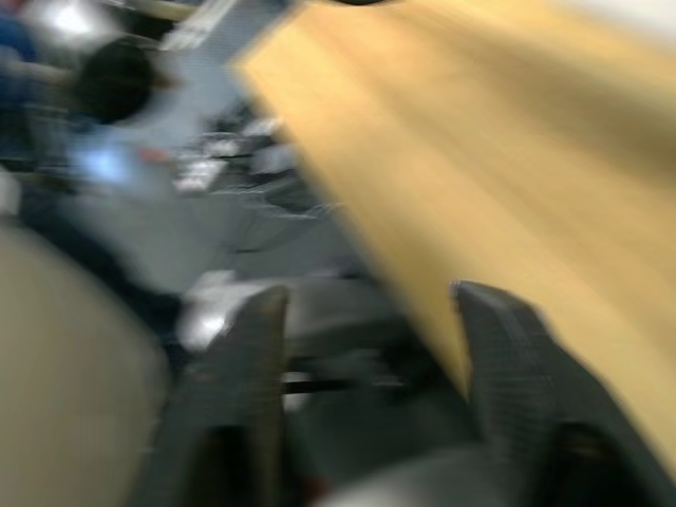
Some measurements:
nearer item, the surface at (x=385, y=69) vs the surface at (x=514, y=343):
the surface at (x=514, y=343)
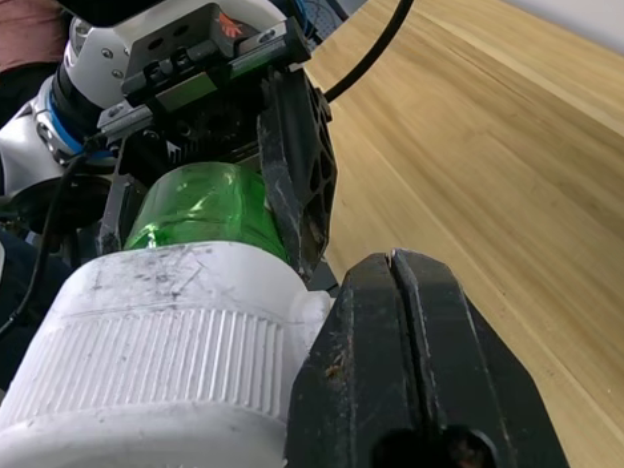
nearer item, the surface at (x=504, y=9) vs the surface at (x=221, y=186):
the surface at (x=221, y=186)
